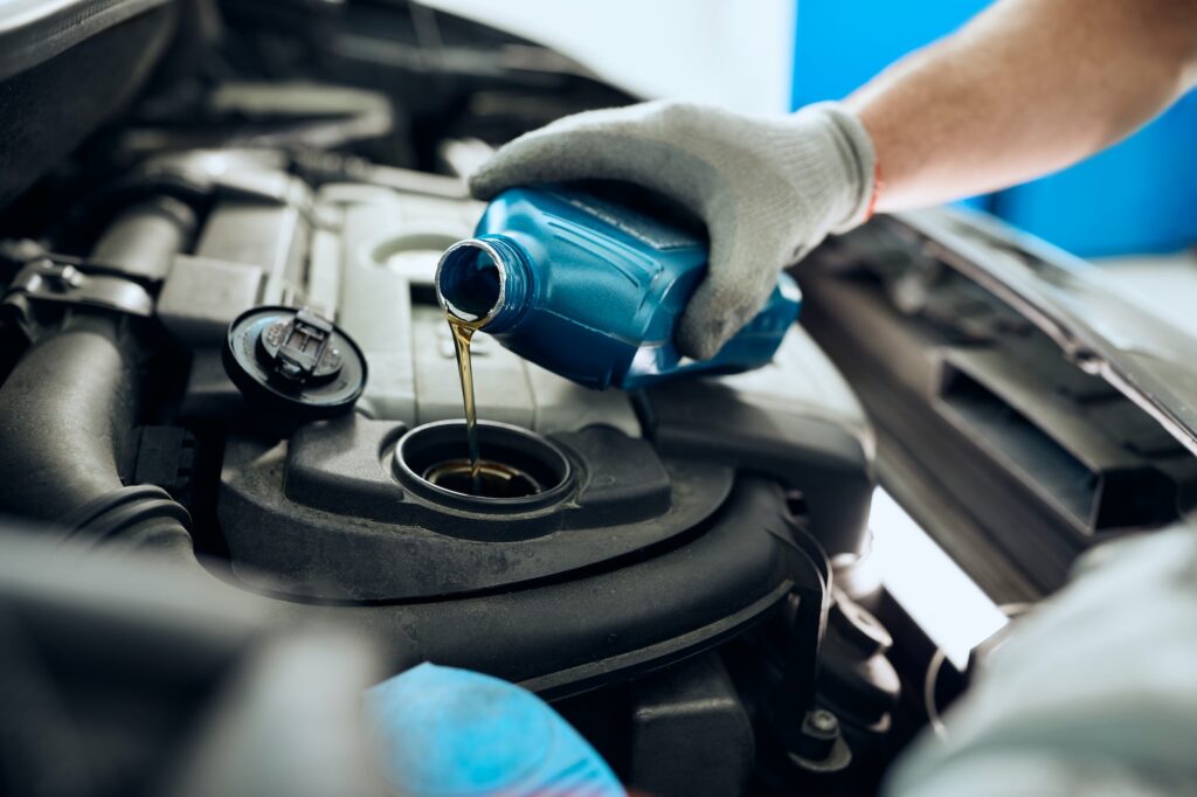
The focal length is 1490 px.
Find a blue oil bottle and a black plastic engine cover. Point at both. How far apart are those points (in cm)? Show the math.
Blue oil bottle: pixel (594, 291), depth ≈ 76.8 cm
Black plastic engine cover: pixel (435, 546), depth ≈ 71.5 cm
Offset across the image ≈ 14.8 cm
Depth offset = 76.8 - 71.5 = 5.3 cm
Distance = sqrt(offset across the image^2 + depth offset^2) = sqrt(14.8^2 + 5.3^2) = 15.7 cm
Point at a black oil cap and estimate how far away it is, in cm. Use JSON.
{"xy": [293, 362], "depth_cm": 75.9}
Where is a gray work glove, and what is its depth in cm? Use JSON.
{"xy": [717, 185], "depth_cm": 84.9}
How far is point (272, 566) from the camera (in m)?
0.708
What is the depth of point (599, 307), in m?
0.770
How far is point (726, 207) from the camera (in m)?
0.838
